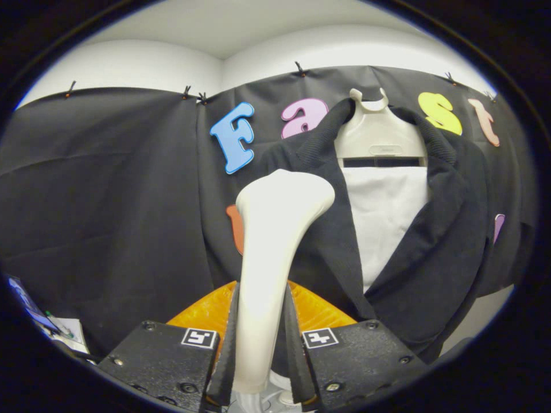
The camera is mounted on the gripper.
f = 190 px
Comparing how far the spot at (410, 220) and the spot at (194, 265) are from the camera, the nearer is the spot at (410, 220).
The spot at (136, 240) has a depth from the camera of 22.7 inches.
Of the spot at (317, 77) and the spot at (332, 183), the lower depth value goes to the spot at (332, 183).
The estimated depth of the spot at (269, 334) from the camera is 3.8 inches.
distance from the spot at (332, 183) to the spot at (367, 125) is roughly 4.7 inches
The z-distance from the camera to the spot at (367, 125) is 8.5 inches.
